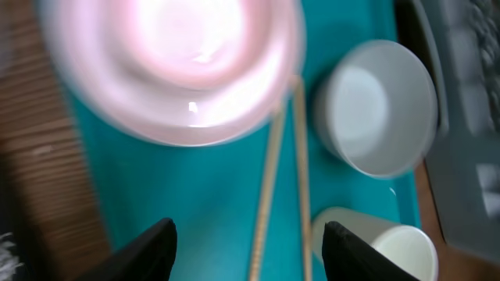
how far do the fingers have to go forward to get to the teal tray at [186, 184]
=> 11.2 centimetres.
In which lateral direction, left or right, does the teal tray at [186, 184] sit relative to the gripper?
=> Left.
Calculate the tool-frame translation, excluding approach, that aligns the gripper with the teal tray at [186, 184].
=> Left by 5.6 centimetres, then down by 6.0 centimetres.
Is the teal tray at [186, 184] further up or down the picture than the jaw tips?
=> Up.
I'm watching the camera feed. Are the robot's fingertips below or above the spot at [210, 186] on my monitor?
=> Below.
